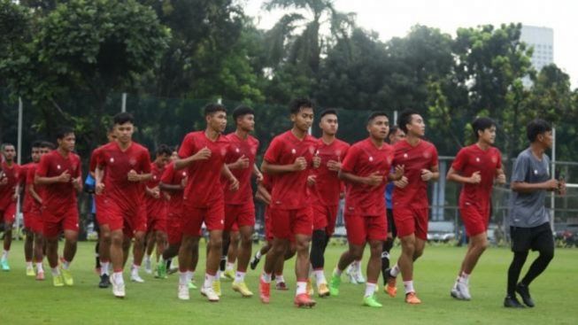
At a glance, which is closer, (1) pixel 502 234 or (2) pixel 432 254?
(2) pixel 432 254

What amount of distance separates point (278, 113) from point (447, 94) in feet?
66.4

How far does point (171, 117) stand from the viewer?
32750mm

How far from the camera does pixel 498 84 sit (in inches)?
2111

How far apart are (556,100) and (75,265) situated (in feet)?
79.9

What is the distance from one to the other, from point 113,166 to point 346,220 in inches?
121

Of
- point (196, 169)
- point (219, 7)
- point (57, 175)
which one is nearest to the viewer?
point (196, 169)

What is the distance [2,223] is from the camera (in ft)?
64.4

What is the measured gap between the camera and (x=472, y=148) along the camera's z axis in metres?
14.0

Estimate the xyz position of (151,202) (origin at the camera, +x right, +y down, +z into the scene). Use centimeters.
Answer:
(-225, 65, 1792)

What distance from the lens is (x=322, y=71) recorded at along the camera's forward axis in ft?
191

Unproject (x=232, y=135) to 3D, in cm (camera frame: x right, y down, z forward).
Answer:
(-77, -38, 1493)

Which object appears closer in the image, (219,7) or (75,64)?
(75,64)

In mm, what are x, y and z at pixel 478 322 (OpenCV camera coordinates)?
(1868, 1580, 10773)

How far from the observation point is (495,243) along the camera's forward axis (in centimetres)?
3453

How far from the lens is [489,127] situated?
45.7ft

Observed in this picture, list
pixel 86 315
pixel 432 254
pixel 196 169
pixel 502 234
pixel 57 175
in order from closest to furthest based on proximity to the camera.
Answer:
1. pixel 86 315
2. pixel 196 169
3. pixel 57 175
4. pixel 432 254
5. pixel 502 234

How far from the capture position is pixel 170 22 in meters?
49.6

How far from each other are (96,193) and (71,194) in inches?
82.1

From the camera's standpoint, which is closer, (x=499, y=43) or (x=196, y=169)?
(x=196, y=169)

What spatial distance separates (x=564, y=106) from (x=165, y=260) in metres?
26.5

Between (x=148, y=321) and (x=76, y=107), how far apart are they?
76.6 feet

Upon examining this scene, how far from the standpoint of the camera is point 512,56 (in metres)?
48.6
